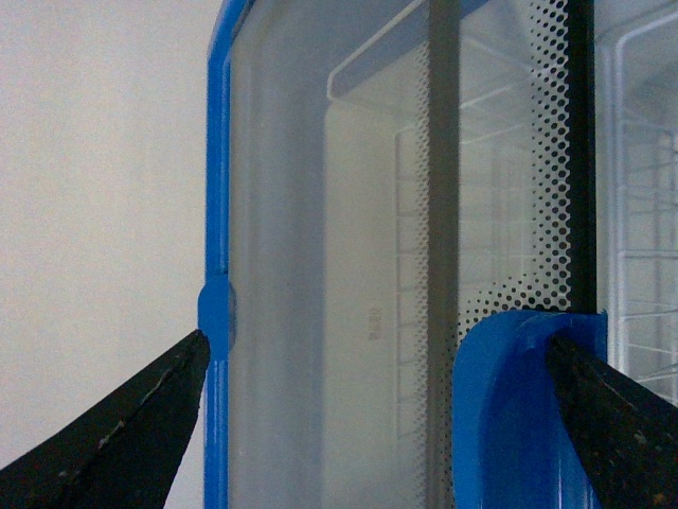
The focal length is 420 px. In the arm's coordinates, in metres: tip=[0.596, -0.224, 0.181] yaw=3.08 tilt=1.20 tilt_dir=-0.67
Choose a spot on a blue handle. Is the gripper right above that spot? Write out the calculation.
Blue handle: pixel (513, 413)
Spot straight below the gripper: (452, 344)
Offset right in the picture ≈ 0.019 m
Offset up in the picture ≈ -0.013 m
Picture right, in the arm's axes = (cos(yaw), sin(yaw)) = (cos(3.08), sin(3.08)) = (-0.998, 0.062)
Picture up, in the arm's axes = (-sin(yaw), cos(yaw)) = (-0.062, -0.998)
Move = offset right × picture right + offset up × picture up = 0.019 × (-0.998, 0.062) + (-0.013) × (-0.062, -0.998) = (-0.018, 0.014) m
Target = tip + move = (0.596, -0.224) + (-0.018, 0.014) = (0.578, -0.210) m
Distance to move = √((-0.018)² + 0.014²) = 0.023 m
Lined up (within 0.02 m)? 0.023 ≥ 0.02, so no
